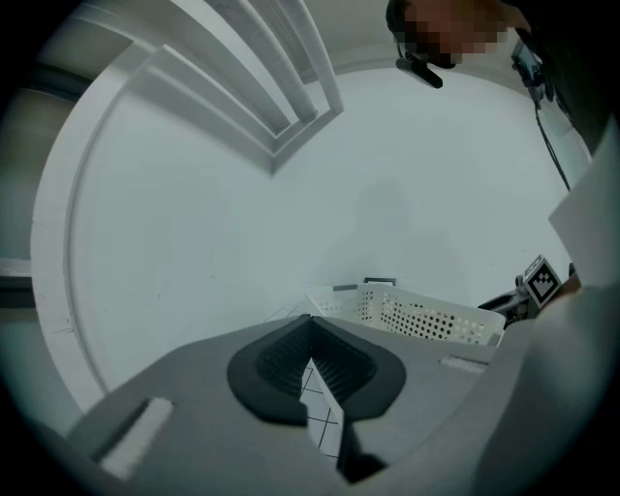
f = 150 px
Order the point at (425, 284) and the point at (336, 154) by distance to the camera: which is closest? Answer: the point at (425, 284)
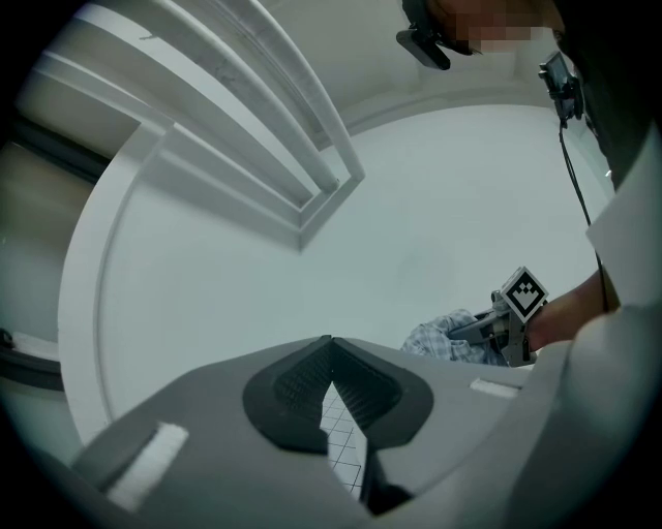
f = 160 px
Order the point at (245, 181) and the point at (456, 246) by distance to the camera: which is closest? Answer: the point at (456, 246)
